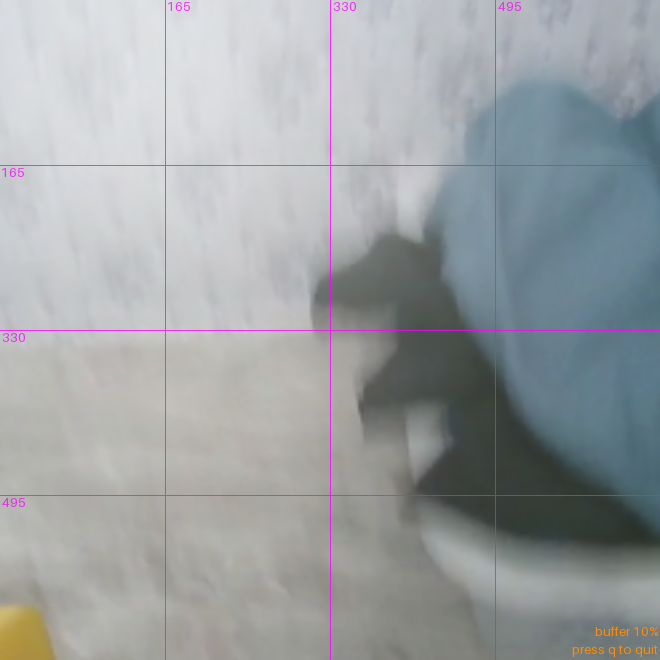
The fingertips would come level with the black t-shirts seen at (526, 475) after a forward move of fourteen centimetres.
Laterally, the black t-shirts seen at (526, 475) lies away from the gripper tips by five centimetres to the right.
